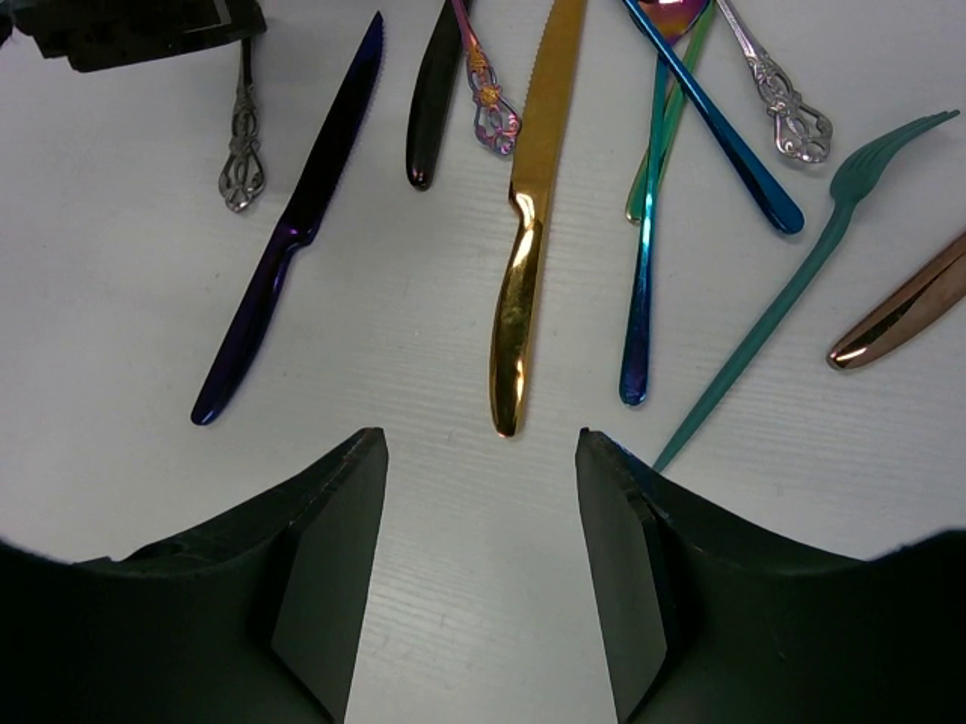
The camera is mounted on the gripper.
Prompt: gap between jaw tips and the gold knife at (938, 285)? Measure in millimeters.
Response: 191 mm from the fingertips.

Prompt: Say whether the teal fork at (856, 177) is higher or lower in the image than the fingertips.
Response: In the image, the teal fork at (856, 177) appears higher than the fingertips.

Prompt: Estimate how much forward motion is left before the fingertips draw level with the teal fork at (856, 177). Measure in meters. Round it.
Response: Looks like 0.12 m.

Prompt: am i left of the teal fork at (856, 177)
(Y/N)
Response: Y.

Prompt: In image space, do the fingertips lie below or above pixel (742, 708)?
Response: The fingertips appear above pixel (742, 708) in the photo.

